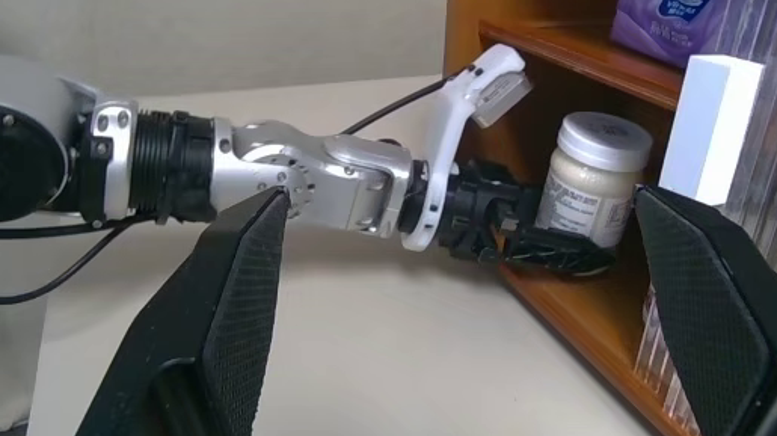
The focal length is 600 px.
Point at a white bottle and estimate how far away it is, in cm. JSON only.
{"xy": [601, 153], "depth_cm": 32.9}
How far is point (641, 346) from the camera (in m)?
0.304
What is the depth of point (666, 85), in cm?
26.7
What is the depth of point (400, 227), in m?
0.356
